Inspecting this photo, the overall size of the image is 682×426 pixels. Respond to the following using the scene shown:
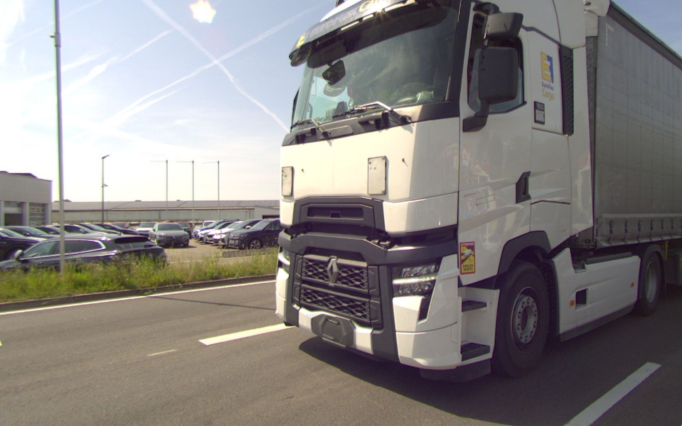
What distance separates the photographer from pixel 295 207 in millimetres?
4634

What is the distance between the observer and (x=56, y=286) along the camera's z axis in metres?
7.51

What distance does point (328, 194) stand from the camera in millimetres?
4178

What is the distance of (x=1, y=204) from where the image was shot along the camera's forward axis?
1822 inches

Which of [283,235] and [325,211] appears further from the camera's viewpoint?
[283,235]

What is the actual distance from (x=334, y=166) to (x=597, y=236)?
128 inches

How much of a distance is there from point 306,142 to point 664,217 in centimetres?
571

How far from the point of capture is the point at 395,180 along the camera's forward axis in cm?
357

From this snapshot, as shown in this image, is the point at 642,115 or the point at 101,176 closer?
the point at 642,115

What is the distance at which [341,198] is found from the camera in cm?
406

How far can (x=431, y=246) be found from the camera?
3355 mm

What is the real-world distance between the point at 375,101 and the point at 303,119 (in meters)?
1.15

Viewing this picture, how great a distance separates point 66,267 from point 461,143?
7453 mm

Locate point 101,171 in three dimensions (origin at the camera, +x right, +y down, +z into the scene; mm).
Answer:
(-22702, -3763, 41829)

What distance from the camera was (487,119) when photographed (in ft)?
11.9

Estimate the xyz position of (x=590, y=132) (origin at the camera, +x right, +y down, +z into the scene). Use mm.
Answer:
(2854, -887, 5012)

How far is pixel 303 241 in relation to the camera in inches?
176

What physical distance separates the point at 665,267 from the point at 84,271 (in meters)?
10.3

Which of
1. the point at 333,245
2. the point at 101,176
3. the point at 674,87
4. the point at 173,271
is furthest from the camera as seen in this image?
the point at 101,176

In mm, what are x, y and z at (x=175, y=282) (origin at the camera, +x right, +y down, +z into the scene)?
(-3217, 1295, 8568)

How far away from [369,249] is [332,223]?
726 mm

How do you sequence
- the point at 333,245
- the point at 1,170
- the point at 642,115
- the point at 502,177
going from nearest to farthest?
the point at 502,177
the point at 333,245
the point at 642,115
the point at 1,170

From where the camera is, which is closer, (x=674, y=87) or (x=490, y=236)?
(x=490, y=236)
